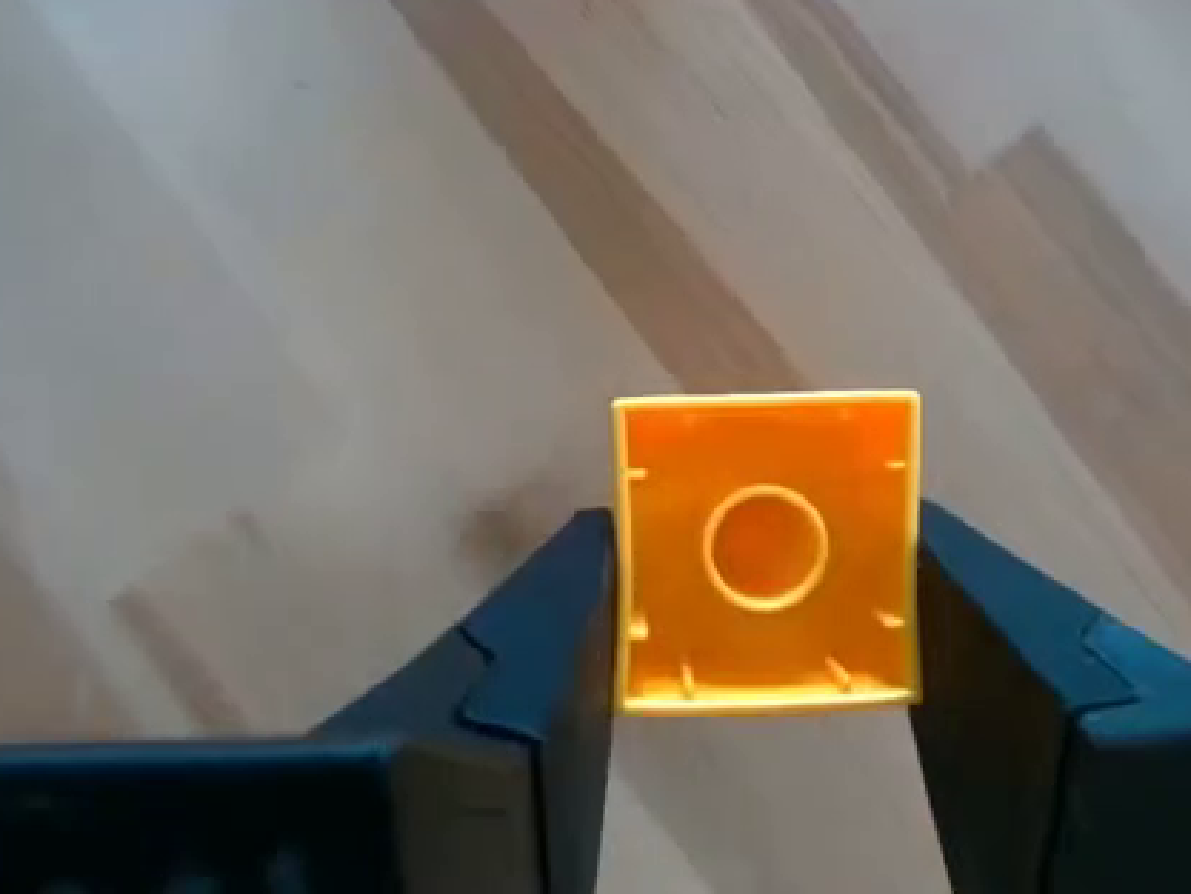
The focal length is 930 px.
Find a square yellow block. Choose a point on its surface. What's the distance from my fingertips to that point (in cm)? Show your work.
Where the fingertips would meet: pixel (750, 543), depth ≈ 10.9 cm
Square yellow block: pixel (766, 481), depth ≈ 9.4 cm
Forward = object depth − fingertip depth = 9.4 − 10.9 = -1.5 cm
Right of the fingertips ≈ 0.0 cm
Down from the fingertips ≈ -0.9 cm
Straight-line distance = √(forward² + right² + down²) = √((-1.5)² + 0.0² + (-0.9)²) = 1.7 cm
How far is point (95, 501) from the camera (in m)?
0.142
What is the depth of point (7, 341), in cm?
14.1
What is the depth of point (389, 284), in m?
0.144
